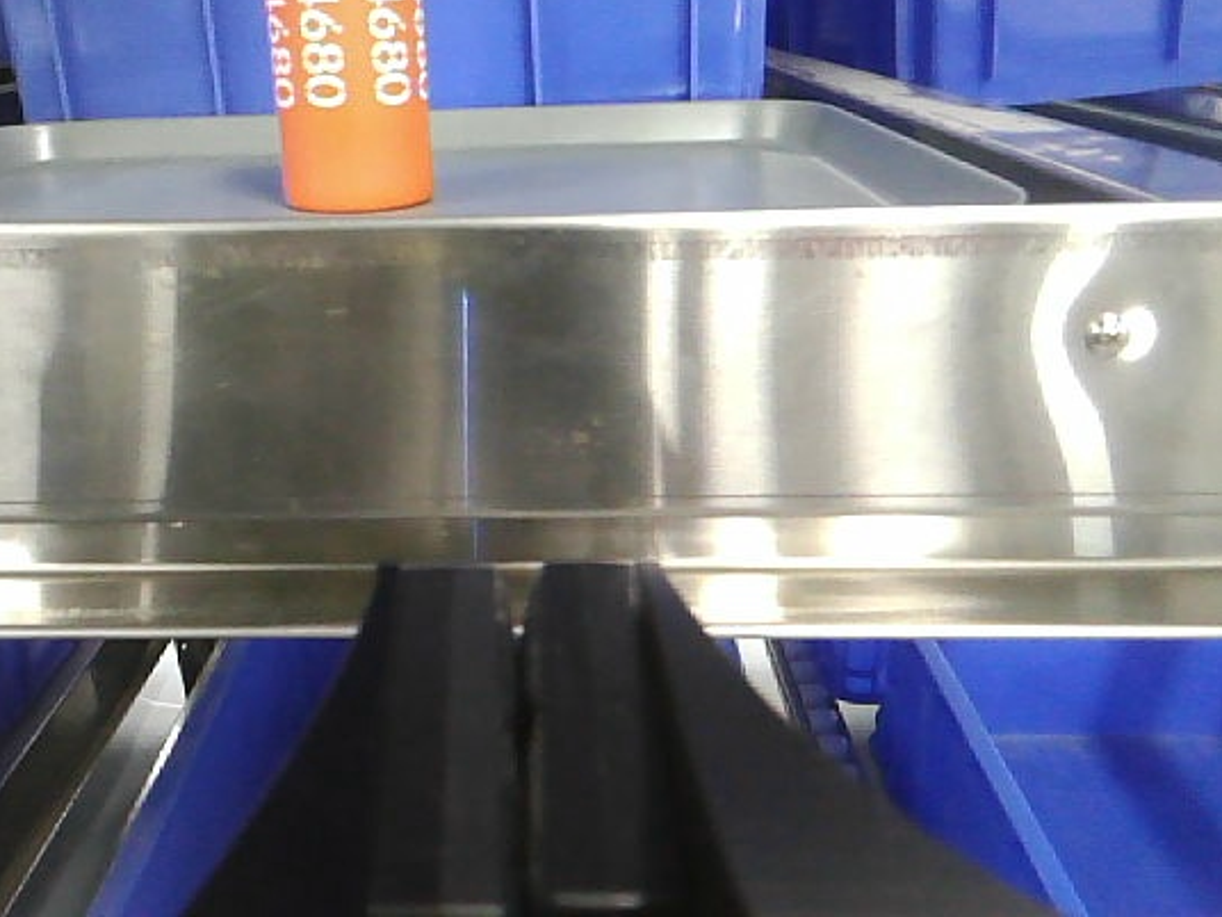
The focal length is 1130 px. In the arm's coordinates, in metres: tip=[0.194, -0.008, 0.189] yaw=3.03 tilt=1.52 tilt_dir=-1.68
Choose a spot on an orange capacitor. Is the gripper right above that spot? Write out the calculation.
Orange capacitor: pixel (349, 65)
Going straight down, the gripper lands at: (507, 611)
Gap right in the picture ≈ -0.041 m
Gap up in the picture ≈ 0.230 m
Picture right, in the arm's axes = (cos(yaw), sin(yaw)) = (cos(3.03), sin(3.03)) = (-0.994, 0.111)
Picture up, in the arm's axes = (-sin(yaw), cos(yaw)) = (-0.111, -0.994)
Move = gap right · picture right + gap up · picture up = -0.041 · (-0.994, 0.111) + 0.230 · (-0.111, -0.994) = (0.015, -0.233) m
Target = tip + move = (0.194, -0.008) + (0.015, -0.233) = (0.209, -0.241) m
Distance to move = √(0.015² + (-0.233)²) = 0.233 m
Lined up (within 0.02 m)? 0.233 ≥ 0.02, so no
